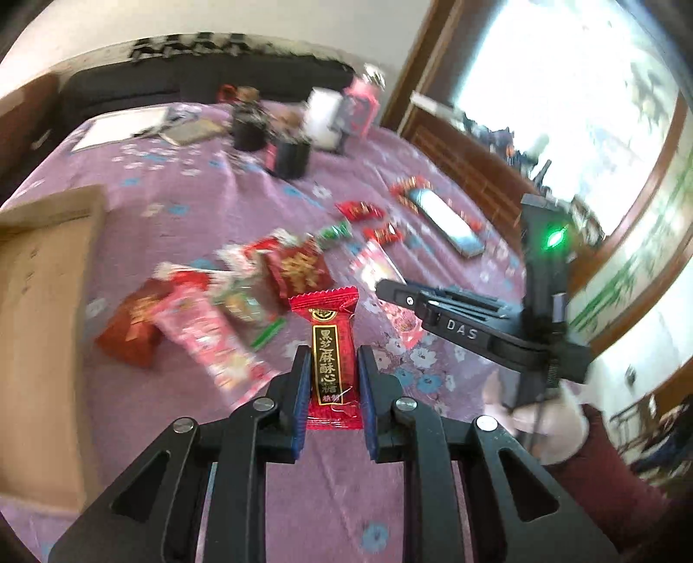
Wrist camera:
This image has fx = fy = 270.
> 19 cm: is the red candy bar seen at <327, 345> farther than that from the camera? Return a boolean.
false
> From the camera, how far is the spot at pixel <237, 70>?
98.5 cm, roughly.
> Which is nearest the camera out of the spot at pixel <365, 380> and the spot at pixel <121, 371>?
The spot at pixel <365, 380>.
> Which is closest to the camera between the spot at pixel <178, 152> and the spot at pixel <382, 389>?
It's the spot at pixel <382, 389>.
